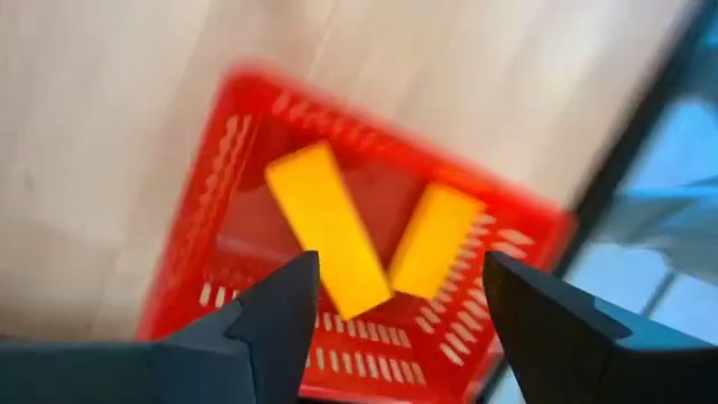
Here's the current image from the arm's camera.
I'm checking: the red basket near (377, 198) further than 32 cm from the camera? Answer yes or no.
No.
How much more depth does the spot at (553, 21) have than the spot at (106, 350) (cm)?
17.3
Which one is more in the foreground, the spot at (583, 326) or the spot at (460, 62)?
spot at (583, 326)
I want to know how far the spot at (460, 62) is from the red basket near (377, 198). I need it in cm.
8.7
Compute the norm of the vector from the spot at (106, 350) to the spot at (236, 236). I need it in cm.
15.8
Which is further into the scene, the spot at (236, 236) or the spot at (543, 92)?
spot at (543, 92)
How far back from the lens is the spot at (411, 254) (cm)?
19.4
